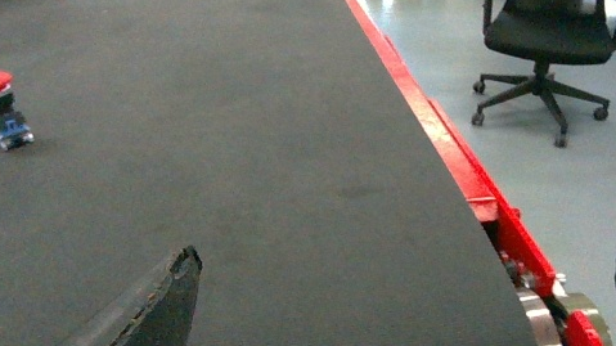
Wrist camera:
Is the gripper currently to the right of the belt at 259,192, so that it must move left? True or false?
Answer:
True
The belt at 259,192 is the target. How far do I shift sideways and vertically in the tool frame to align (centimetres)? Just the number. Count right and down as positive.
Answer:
[-11, 21]
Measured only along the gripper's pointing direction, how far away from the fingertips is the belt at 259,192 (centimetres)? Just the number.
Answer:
34
